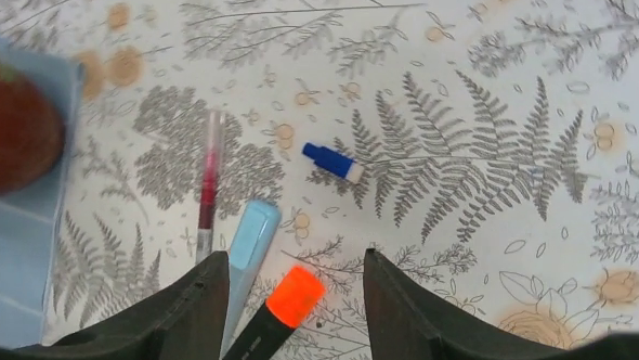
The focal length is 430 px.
Query: Swiping on a touchscreen showing this image from the mug @ (8,129) straight over to the thin pink pen @ (217,118), would the swipe go right or left? Return JSON.
Result: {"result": "right"}
Query: Suppose someone mistakenly exchanged the positions of the mug @ (8,129) and the light blue pen @ (260,221). Would the mug @ (8,129) end up on the right or left of the light blue pen @ (260,221) from this camera's view? Return JSON.
Result: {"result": "right"}
